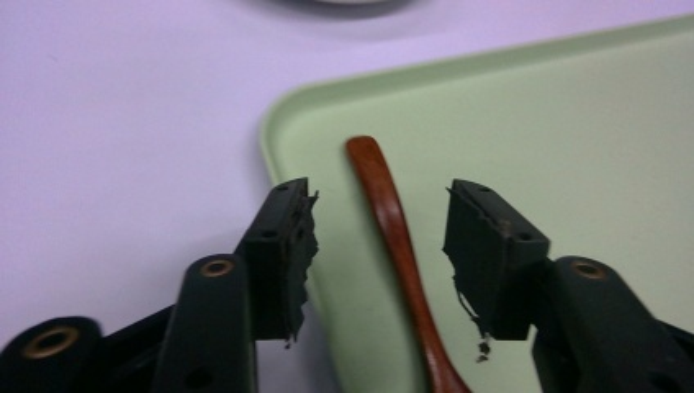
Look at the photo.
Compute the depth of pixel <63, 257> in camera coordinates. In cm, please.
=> ~14.1 cm.
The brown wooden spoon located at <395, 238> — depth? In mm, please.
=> ~151 mm.
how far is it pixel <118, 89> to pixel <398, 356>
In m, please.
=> ~0.192 m.
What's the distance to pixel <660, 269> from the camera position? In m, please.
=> ~0.162 m.
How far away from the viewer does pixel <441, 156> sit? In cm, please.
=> ~18.1 cm.
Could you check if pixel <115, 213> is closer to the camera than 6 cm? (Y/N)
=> N.
